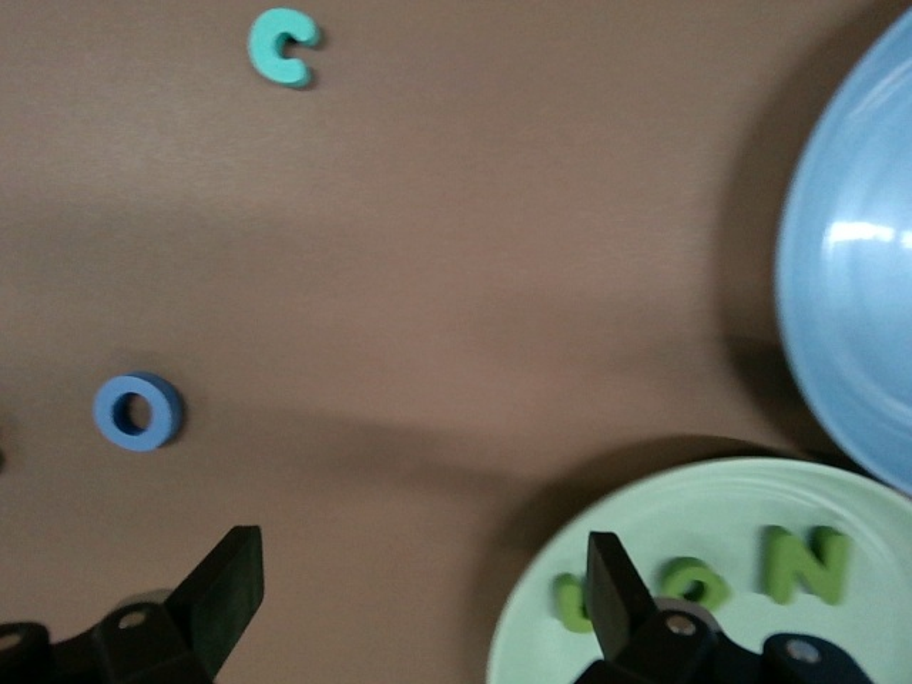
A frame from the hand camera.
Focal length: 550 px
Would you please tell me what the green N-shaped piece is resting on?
The green N-shaped piece is resting on a pale green plate.
How far apart are the fingertips and the green letters located at x=804, y=563?
16.0 cm
Calculate the end-effector-frame translation, excluding approach, that aligns the gripper with the blue plate located at x=857, y=285.
right by 15.8 cm / up by 8.2 cm
what's the forward distance to the green plate located at x=713, y=499 from the fingertips along the tool axis
5.5 cm
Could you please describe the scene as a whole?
The photo looks down at a plain brown surface holding a few colourful pieces, with parts of two round plates visible at the right. Some of the pieces lie directly on the surface and others are on a plate. Black gripper fingers reach in from the bottom edge.
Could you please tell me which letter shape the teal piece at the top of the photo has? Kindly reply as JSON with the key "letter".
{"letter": "C"}
